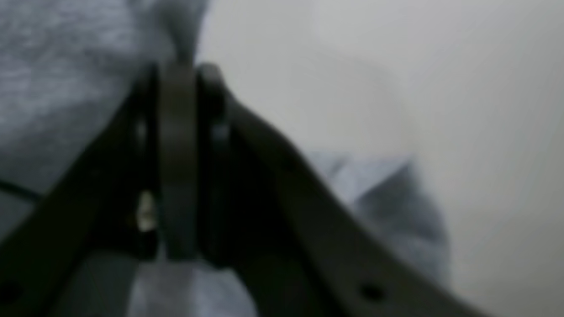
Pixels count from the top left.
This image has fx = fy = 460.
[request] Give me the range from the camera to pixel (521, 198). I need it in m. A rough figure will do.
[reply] 0.19 m
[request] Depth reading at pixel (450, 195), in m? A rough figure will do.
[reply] 0.18 m
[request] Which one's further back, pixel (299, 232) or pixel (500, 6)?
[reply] pixel (500, 6)
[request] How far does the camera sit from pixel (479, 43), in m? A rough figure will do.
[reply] 0.17 m
